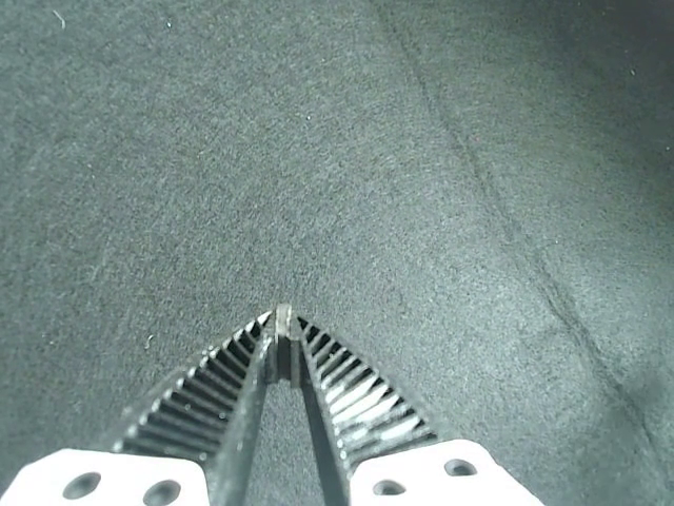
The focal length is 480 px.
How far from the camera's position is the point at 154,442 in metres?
0.085

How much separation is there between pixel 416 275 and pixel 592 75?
0.536 ft

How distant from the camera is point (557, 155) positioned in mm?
232

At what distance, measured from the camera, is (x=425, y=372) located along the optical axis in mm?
178

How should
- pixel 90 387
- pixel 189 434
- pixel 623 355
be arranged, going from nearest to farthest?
pixel 189 434, pixel 90 387, pixel 623 355

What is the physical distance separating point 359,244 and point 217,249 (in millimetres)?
56

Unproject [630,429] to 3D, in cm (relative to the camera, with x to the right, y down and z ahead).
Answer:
(12.0, 7.3, 18.9)

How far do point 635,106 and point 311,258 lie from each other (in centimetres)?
20.4

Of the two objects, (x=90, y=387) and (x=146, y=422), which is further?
(x=90, y=387)

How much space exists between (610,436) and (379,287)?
0.106 meters

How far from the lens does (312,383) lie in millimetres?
103

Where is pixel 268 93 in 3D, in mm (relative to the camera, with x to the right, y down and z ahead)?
(-26, -66, 210)

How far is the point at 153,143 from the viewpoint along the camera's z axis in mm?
185

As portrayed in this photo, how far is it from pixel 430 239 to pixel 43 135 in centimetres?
15.3

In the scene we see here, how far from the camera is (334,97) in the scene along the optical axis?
0.718 ft

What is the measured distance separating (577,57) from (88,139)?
24.8 centimetres

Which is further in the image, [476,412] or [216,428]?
[476,412]

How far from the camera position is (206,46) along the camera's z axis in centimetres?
21.0

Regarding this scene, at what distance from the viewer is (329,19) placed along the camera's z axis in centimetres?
23.7

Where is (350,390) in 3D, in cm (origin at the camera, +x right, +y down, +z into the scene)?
(0.4, 3.0, 9.9)

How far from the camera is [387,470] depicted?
0.247ft

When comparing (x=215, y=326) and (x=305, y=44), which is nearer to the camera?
(x=215, y=326)

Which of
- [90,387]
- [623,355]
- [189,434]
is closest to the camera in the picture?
[189,434]
